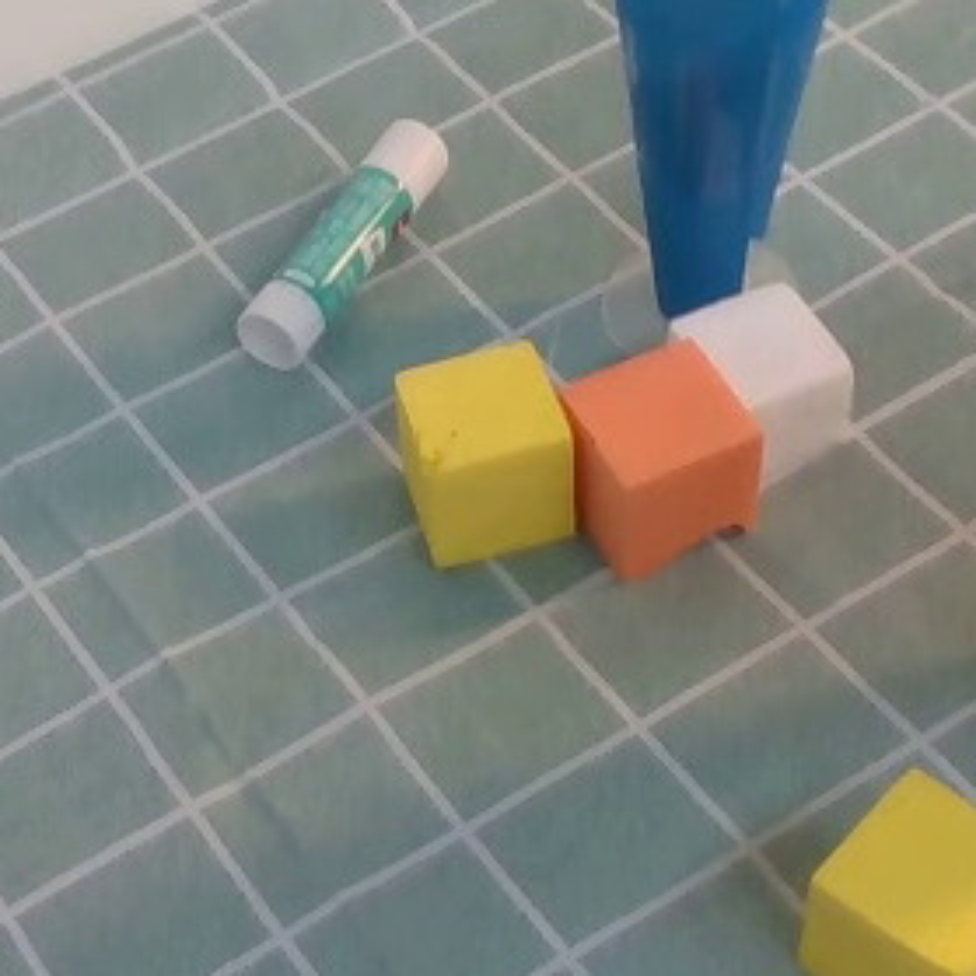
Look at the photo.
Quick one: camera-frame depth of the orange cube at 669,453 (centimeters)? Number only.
48.6
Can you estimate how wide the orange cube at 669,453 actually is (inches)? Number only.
1.7
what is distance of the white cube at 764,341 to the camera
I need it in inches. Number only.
20.2
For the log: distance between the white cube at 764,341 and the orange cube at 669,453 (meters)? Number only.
0.048
